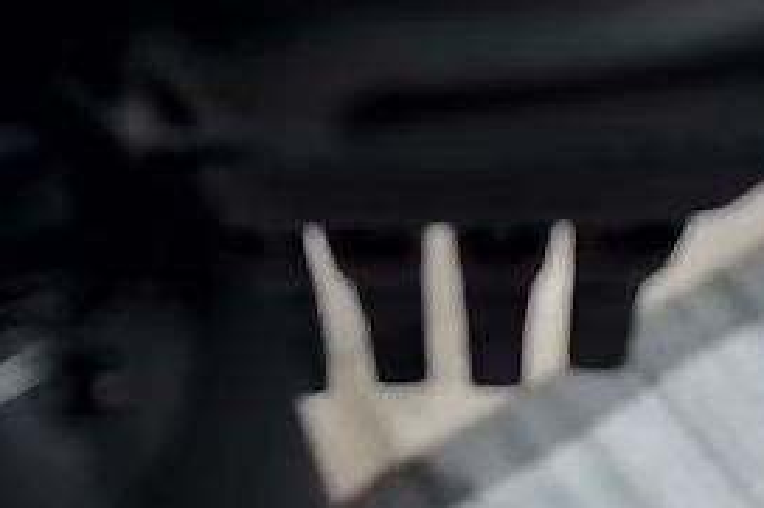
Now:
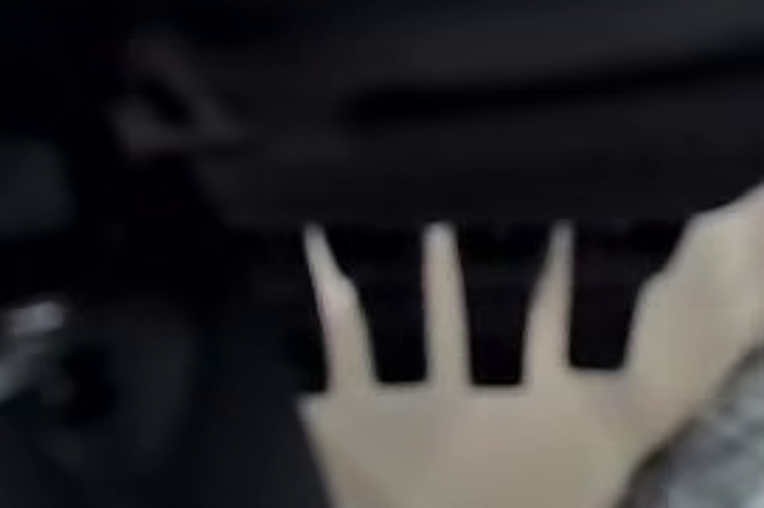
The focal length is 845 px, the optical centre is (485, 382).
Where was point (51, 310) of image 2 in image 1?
on the gripper
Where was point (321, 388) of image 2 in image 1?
on the gripper
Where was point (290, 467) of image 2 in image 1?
on the gripper
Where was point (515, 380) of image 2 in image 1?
on the gripper
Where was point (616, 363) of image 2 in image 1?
on the gripper
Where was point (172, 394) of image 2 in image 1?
on the gripper
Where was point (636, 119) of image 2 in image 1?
on the gripper
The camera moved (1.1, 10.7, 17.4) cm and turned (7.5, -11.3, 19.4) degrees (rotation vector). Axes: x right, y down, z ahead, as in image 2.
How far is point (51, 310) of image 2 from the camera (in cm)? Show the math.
Match in image 1: it moves with the camera, so can't triangulate
Depth by eye: about 6.3 cm
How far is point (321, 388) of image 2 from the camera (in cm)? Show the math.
Match in image 1: it moves with the camera, so can't triangulate
Depth by eye: about 12.3 cm
